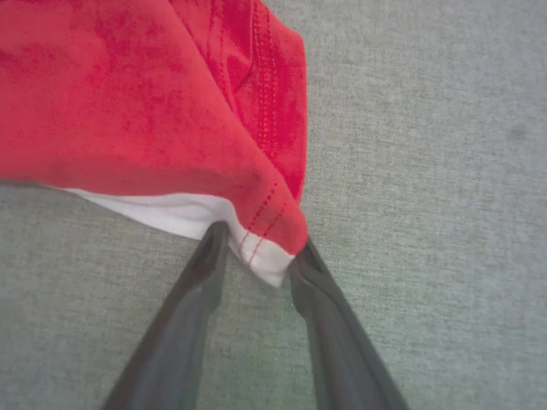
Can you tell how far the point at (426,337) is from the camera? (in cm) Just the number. 10.1
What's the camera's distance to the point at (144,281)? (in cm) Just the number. 9.3
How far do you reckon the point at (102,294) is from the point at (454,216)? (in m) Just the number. 0.129
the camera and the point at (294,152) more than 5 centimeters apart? Yep
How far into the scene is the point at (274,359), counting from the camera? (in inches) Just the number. 3.7
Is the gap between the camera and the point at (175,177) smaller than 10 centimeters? Yep
